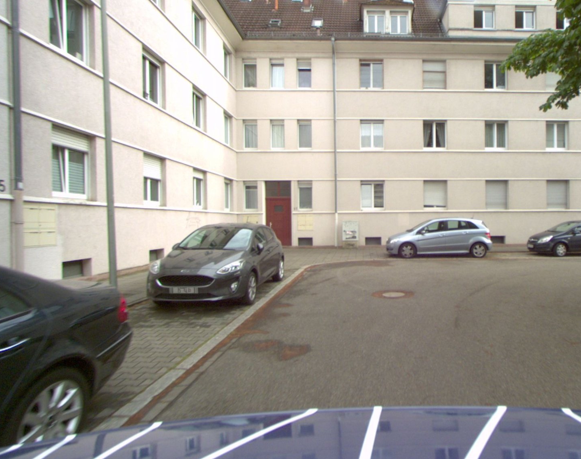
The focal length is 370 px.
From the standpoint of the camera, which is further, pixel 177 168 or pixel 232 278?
pixel 177 168

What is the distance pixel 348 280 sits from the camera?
9783 mm

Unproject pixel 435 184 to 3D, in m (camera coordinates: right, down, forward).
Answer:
(7.25, -2.25, 17.10)

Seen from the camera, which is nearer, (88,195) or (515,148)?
(88,195)

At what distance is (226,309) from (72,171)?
219 inches

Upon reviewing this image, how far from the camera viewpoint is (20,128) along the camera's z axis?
795cm

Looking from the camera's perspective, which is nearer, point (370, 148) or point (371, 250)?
point (371, 250)

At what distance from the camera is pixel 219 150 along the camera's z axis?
1680 cm

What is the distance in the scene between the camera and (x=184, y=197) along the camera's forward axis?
13789 mm

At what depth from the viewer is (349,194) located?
1786 cm

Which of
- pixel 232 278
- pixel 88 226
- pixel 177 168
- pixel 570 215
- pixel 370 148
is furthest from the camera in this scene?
pixel 370 148

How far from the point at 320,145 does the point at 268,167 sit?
2755 millimetres

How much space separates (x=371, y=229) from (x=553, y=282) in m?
10.3

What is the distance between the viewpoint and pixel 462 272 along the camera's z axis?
10.0m

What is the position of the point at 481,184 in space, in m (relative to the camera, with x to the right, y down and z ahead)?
(9.42, -2.23, 16.44)

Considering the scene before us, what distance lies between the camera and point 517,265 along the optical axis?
11.1 meters

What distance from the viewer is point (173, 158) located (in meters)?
13.2

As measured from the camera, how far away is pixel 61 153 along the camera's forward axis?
9.00 metres

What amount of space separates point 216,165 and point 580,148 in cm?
1730

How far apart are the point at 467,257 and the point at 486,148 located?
6157 millimetres

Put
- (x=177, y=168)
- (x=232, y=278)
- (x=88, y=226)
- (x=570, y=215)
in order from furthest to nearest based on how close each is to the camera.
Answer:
1. (x=570, y=215)
2. (x=177, y=168)
3. (x=88, y=226)
4. (x=232, y=278)

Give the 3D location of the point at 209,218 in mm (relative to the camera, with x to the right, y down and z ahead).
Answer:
(-2966, -441, 15780)

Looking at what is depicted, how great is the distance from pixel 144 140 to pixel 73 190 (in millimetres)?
2665
